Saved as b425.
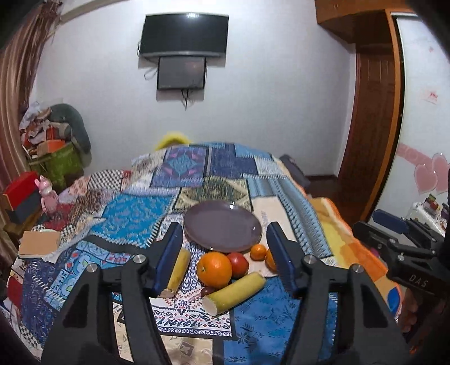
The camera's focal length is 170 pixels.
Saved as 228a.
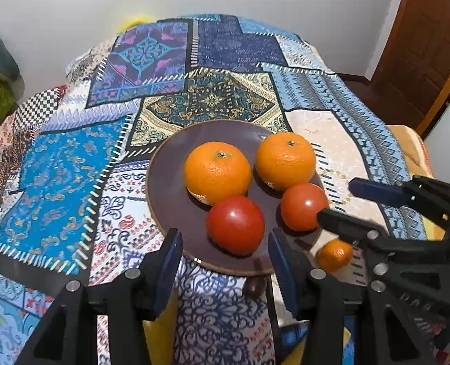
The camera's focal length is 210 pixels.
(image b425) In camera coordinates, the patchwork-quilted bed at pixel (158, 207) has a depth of 49.0 cm.
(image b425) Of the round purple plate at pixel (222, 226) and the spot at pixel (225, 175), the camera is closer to the round purple plate at pixel (222, 226).
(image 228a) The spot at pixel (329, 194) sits 23.5 cm from the camera.
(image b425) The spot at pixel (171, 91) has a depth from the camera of 127.5 cm.
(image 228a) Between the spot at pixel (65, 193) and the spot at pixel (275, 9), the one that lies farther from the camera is the spot at pixel (275, 9).
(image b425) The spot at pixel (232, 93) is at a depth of 139.8 cm.
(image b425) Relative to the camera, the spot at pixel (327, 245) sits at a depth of 35.5 cm.
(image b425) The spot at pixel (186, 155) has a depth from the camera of 73.1 cm.
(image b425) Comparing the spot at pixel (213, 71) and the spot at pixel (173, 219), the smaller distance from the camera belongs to the spot at pixel (173, 219).
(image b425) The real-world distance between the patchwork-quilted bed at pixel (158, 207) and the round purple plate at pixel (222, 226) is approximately 21.2 cm.
